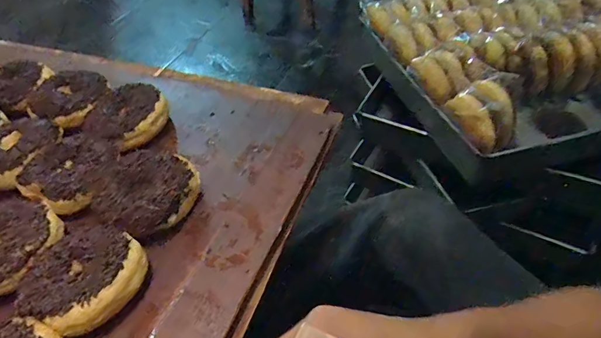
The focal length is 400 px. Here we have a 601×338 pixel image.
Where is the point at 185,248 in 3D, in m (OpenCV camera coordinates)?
(-0.105, 0.073, 0.366)

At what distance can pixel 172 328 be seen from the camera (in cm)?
31.4

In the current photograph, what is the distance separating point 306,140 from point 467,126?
0.697 ft

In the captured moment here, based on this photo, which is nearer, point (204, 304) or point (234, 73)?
point (204, 304)

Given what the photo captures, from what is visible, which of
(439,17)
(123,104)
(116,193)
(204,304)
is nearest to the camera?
(204,304)

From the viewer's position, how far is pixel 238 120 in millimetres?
506

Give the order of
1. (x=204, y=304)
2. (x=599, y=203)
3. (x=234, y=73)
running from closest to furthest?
(x=204, y=304) < (x=599, y=203) < (x=234, y=73)

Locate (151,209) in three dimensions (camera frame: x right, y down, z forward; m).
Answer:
(-0.135, 0.037, 0.363)

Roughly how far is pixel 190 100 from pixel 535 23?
2.077 ft

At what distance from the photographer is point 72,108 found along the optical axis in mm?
480

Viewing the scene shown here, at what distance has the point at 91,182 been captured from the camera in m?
0.39

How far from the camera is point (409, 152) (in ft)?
2.29

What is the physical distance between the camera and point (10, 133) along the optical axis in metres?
0.45

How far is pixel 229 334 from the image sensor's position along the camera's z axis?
0.32 meters

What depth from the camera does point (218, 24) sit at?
5.756 feet

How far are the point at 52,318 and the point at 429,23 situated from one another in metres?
0.62

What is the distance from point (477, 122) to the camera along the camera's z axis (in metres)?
0.50

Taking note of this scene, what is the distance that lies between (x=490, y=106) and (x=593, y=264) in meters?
0.36

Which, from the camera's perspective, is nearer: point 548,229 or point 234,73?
point 548,229

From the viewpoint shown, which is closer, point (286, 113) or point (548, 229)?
point (286, 113)

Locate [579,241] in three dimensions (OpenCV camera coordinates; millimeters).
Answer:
(431, 112, 619)

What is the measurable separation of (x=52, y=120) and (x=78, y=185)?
0.13 metres

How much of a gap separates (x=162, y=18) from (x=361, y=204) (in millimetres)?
1638
